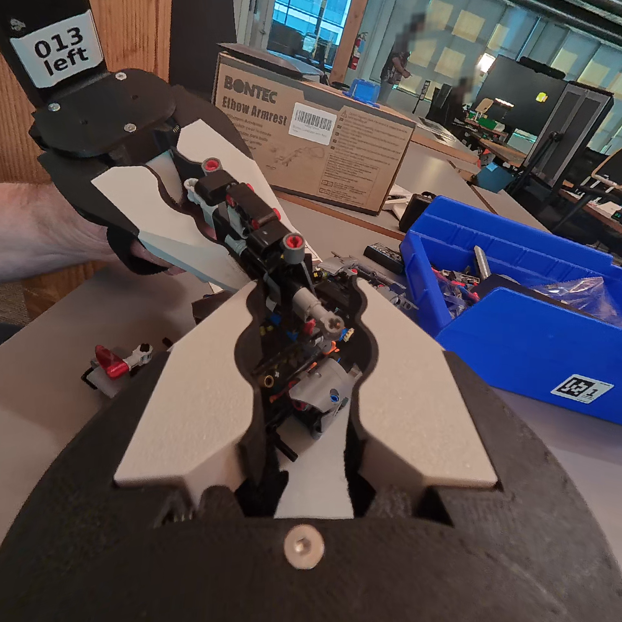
[INFO] farther item, the spot at pixel 39,223 vs the spot at pixel 522,350: The spot at pixel 522,350
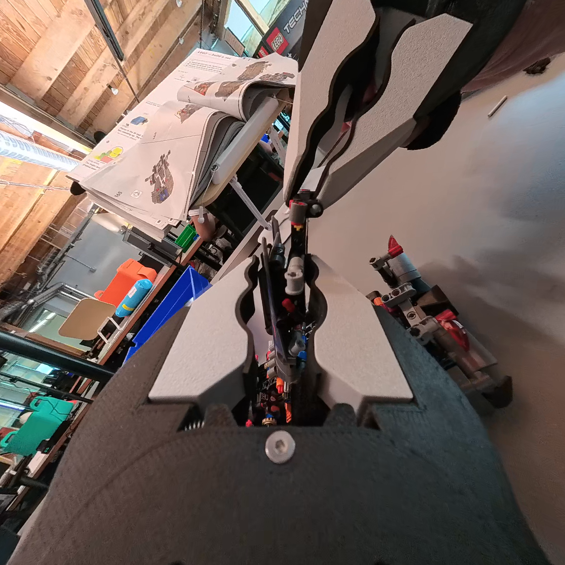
[INFO] farther item, the spot at pixel 102,87 vs the spot at pixel 543,342: The spot at pixel 102,87
